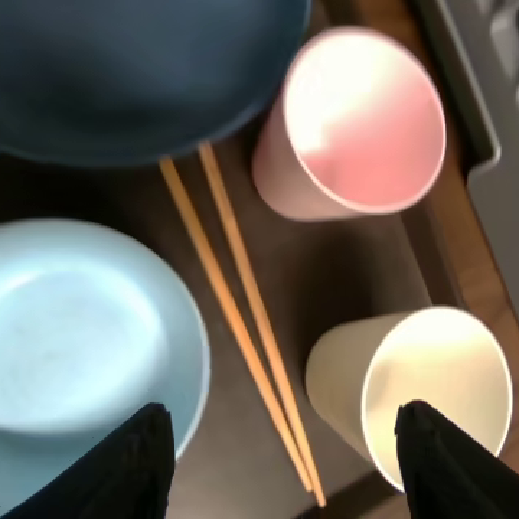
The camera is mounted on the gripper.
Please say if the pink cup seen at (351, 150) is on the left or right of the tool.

That's right.

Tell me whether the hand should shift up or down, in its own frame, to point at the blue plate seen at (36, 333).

Move down.

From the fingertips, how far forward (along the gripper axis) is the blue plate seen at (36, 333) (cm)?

I'd say 11 centimeters.

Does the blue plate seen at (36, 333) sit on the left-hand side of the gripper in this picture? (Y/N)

Y.

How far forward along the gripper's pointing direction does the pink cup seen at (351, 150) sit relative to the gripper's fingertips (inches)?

I'd say 7 inches.

